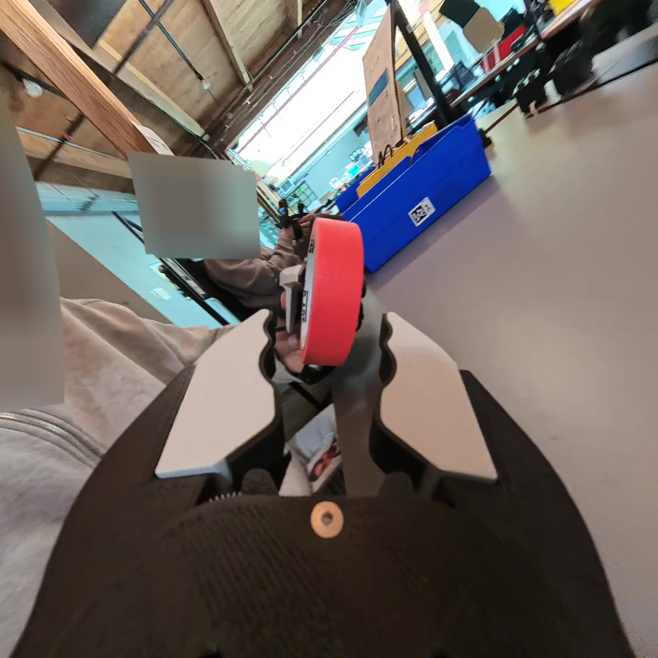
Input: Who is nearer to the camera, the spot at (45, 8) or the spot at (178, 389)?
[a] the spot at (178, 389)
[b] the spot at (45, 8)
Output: a
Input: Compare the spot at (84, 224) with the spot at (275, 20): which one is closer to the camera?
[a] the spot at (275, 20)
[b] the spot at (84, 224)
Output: b
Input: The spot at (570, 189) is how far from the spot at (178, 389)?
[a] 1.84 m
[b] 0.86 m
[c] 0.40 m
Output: c
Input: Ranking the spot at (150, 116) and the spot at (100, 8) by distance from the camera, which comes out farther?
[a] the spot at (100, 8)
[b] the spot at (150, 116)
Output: b
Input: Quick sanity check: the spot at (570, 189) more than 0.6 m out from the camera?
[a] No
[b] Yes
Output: a
